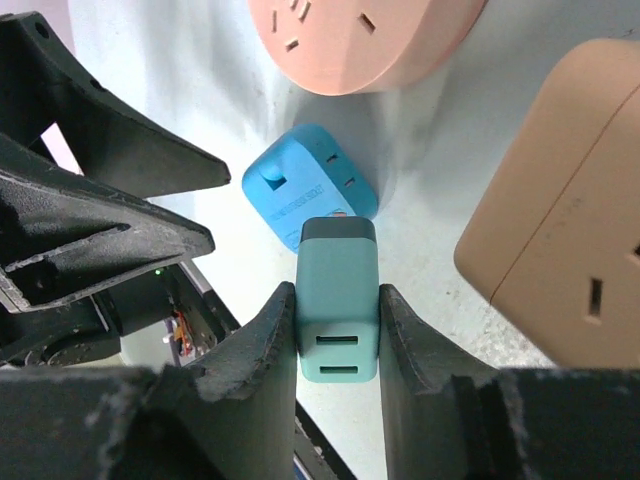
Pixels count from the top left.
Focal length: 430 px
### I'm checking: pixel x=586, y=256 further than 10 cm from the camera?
No

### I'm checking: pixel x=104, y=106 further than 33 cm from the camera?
No

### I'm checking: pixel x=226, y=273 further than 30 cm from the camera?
Yes

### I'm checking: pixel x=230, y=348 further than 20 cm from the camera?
No

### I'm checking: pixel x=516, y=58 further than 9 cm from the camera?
Yes

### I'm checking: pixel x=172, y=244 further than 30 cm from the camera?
No

